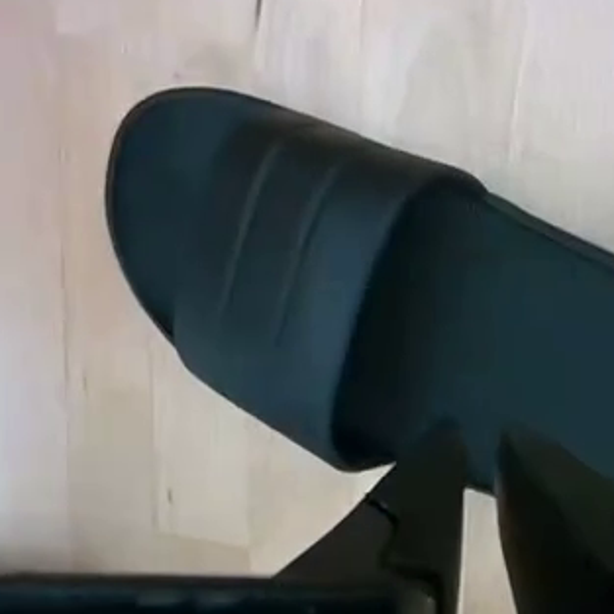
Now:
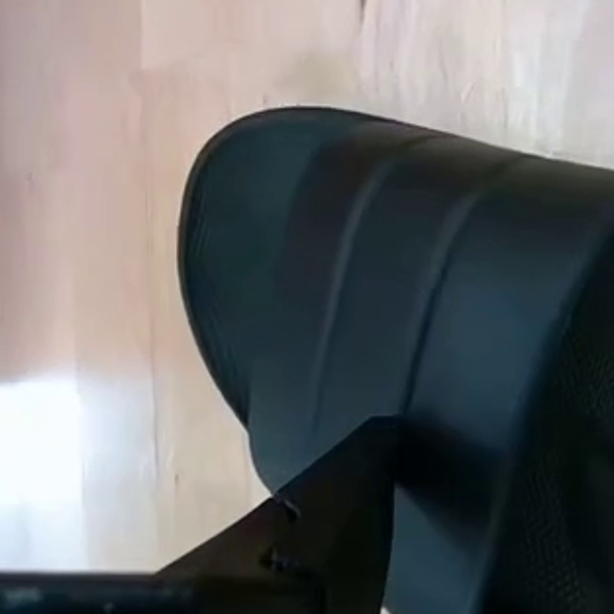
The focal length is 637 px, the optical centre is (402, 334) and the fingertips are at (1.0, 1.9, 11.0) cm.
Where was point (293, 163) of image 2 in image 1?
[206, 131]
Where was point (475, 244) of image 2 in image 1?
[338, 195]
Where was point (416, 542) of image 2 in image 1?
[286, 369]
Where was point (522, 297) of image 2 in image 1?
[362, 235]
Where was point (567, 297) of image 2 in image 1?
[386, 234]
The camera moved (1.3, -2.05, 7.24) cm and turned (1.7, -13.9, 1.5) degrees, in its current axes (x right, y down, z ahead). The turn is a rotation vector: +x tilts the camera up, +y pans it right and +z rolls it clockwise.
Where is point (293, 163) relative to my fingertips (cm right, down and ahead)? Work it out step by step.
Same point in image 1: (206, 131)
Lens distortion: small
Corrected for the turn = (206, 131) rotated by (-1.7, 13.9, -1.5) degrees = (363, 163)
Shift in x = 363 - 293 = 70 px
Pixels from centre = 363 - 402 = -39 px
Depth = (focal length · move right - pixels from centre · move ahead) / shift = (637 · 1.3 - (-39) · 7.24) / 70 = (828.1 - (-282.36)) / 70 = 1110.46 / 70 = 15.9 cm
Right of the camera = (x - centre x) · depth / focal length = (293 - 402) · 15.9 / 637 = -2.7 cm
Down from the camera = (y - centre y) · depth / focal length = (163 - 334) · 15.9 / 637 = -4.3 cm
From the fingertips = (right, down, depth) - fingertips = (-2.7, -4.3, 15.9) - (1.0, 1.9, 11.0) = (-3.7, -6.2, 4.9) cm
Would the fingertips close on that exact spot? no
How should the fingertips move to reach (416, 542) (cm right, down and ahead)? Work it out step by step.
Same point in image 1: (286, 369)
Lens distortion: small
Corrected for the turn = (286, 369) rotated by (-1.7, 13.9, -1.5) degrees = (443, 388)
Shift in y = 388 - 542 = -154 px
Pixels from centre = 388 - 334 = 54 px
Depth = (focal length · move down - pixels from centre · move ahead) / shift = (637 · (-2.05) - 54 · 7.24) / (-154) = (-1305.85 - 390.96) / (-154) = -1696.81 / (-154) = 11.0 cm
Right of the camera = (x - centre x) · depth / focal length = (416 - 402) · 11.0 / 637 = 0.2 cm
Down from the camera = (y - centre y) · depth / focal length = (542 - 334) · 11.0 / 637 = 3.6 cm
From the fingertips = (right, down, depth) - fingertips = (0.2, 3.6, 11.0) - (1.0, 1.9, 11.0) = (-0.8, 1.7, 0.0) cm
Would the fingertips close on that exact spot? maybe
